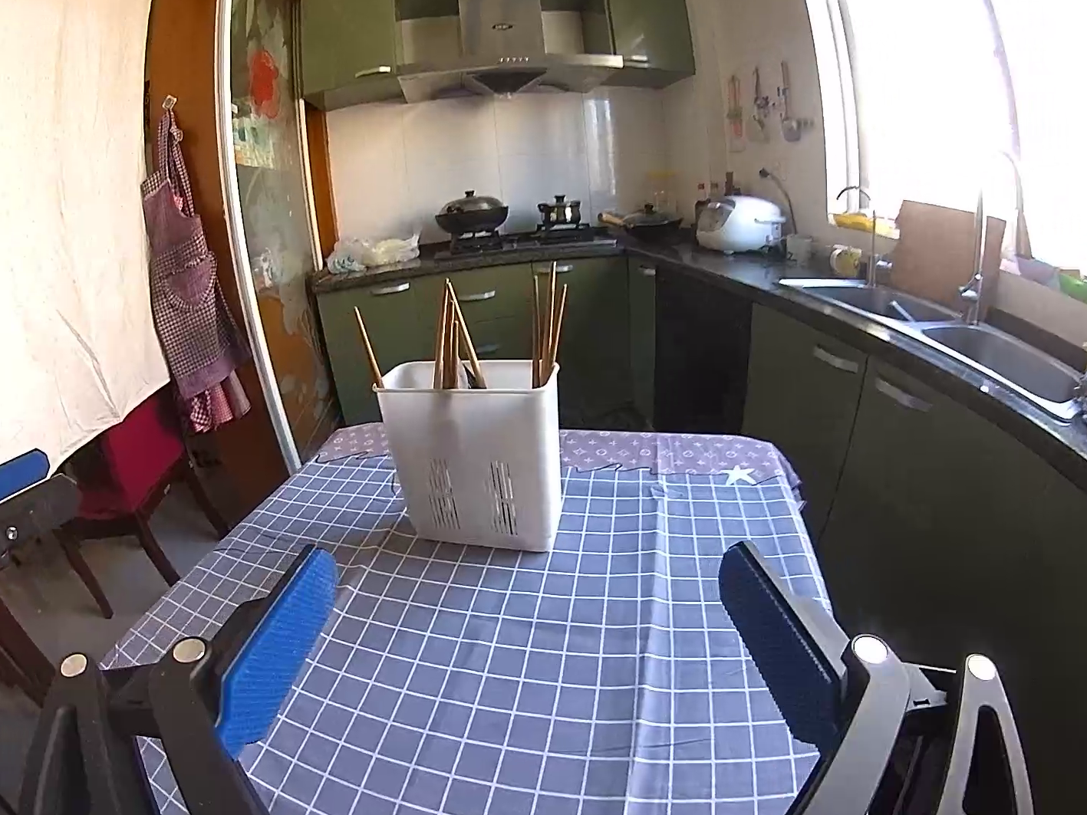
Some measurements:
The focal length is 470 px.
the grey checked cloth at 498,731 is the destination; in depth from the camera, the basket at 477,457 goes closer
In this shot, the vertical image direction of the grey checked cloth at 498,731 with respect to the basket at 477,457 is down.
